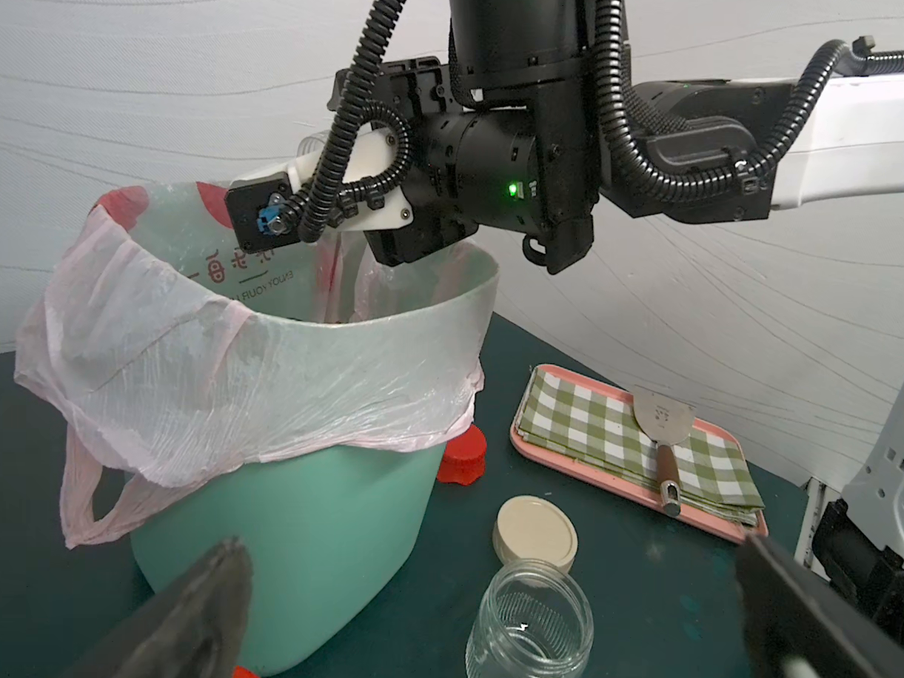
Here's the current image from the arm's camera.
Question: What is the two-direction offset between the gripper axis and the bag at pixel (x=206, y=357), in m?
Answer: Left: 0.128 meters, down: 0.039 meters

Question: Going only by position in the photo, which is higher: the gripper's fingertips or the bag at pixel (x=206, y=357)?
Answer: The bag at pixel (x=206, y=357)

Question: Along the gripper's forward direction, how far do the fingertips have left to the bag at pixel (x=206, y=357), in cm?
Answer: 12.5 centimeters

